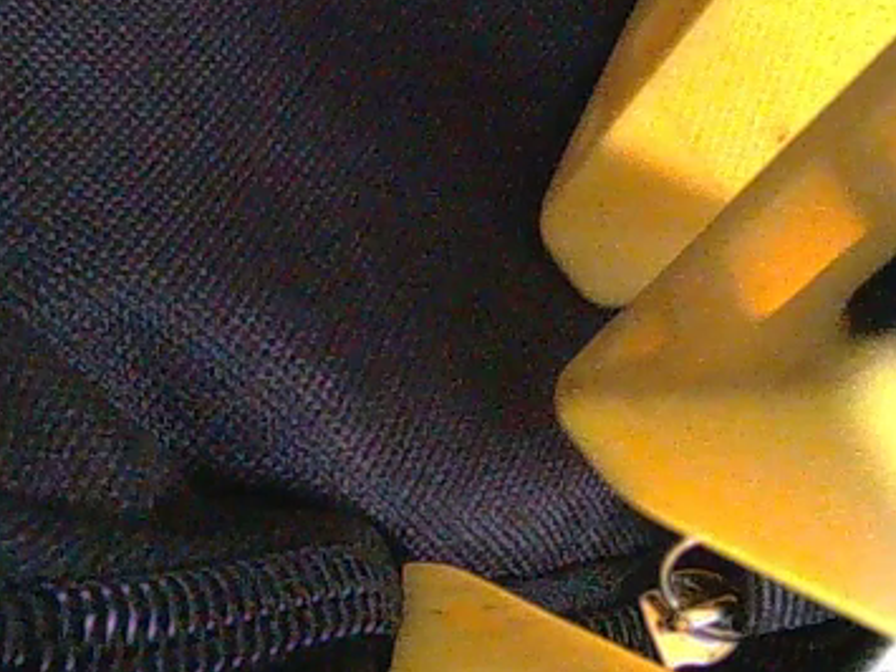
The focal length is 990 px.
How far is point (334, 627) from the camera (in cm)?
7.8
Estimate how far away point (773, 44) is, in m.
0.101
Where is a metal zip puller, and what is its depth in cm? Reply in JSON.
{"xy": [690, 617], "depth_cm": 10.1}
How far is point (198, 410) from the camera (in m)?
0.087
